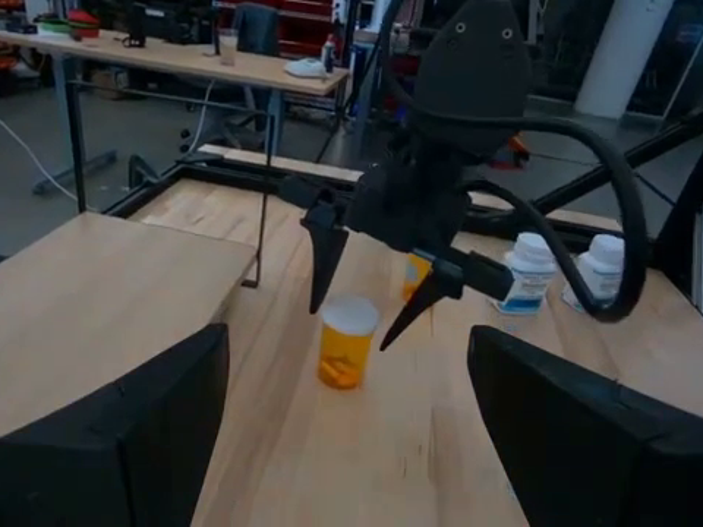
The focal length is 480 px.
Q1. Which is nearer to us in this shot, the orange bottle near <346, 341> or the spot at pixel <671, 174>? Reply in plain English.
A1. That would be the orange bottle near <346, 341>.

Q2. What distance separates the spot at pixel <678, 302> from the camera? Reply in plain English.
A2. Maybe 62.9 centimeters.

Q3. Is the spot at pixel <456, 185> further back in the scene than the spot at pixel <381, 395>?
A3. no

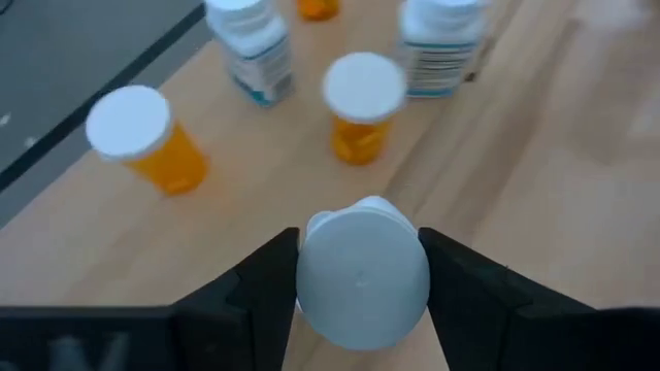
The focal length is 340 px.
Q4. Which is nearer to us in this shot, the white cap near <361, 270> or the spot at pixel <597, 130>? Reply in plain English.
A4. That would be the white cap near <361, 270>.

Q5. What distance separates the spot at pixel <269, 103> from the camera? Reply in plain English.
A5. Maybe 24.9 centimeters.

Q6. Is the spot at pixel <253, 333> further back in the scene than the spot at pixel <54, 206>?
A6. no

